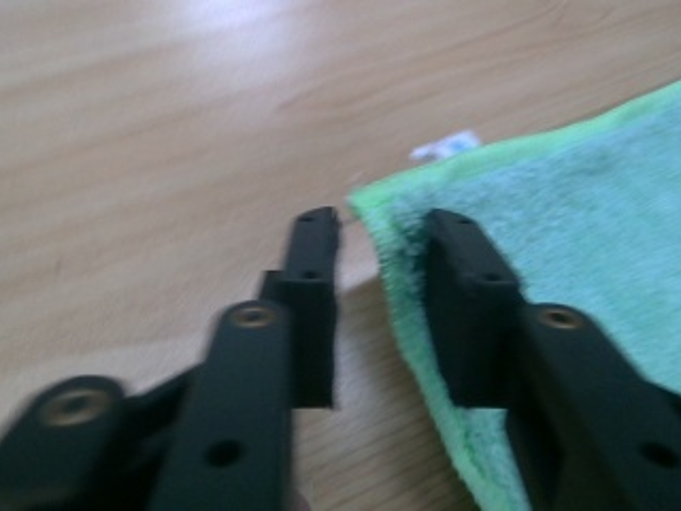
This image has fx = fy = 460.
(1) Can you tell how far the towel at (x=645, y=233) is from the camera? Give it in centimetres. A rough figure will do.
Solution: About 14 centimetres.
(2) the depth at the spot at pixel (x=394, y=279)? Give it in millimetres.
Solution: Depth: 108 millimetres.
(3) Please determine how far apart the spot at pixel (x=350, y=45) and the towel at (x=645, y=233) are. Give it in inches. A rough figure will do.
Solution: ~5 inches
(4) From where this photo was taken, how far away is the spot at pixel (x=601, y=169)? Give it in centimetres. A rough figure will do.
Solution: It's 15 centimetres away.
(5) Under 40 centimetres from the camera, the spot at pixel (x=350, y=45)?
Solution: Yes
